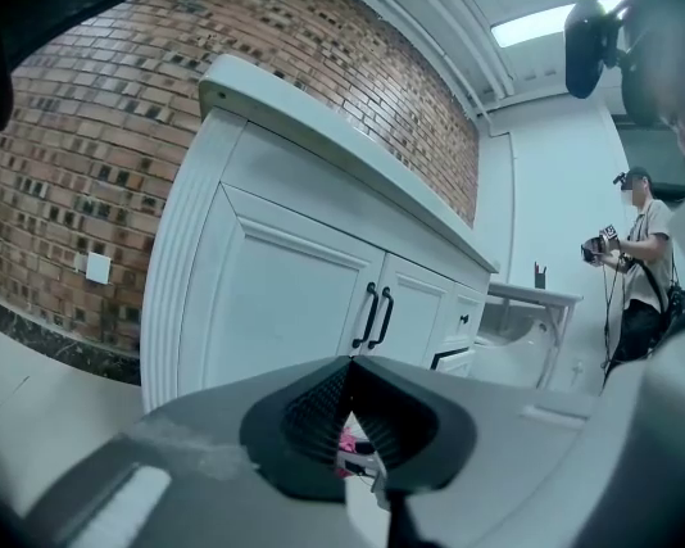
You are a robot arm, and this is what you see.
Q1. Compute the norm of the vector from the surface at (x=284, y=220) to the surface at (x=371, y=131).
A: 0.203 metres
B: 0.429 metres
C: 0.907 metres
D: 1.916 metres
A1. C: 0.907 metres

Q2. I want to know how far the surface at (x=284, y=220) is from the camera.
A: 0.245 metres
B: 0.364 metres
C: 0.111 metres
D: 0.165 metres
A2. A: 0.245 metres

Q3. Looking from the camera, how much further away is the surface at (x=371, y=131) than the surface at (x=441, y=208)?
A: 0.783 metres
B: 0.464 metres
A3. B: 0.464 metres

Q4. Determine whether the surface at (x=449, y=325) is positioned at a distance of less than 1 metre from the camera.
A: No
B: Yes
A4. B: Yes

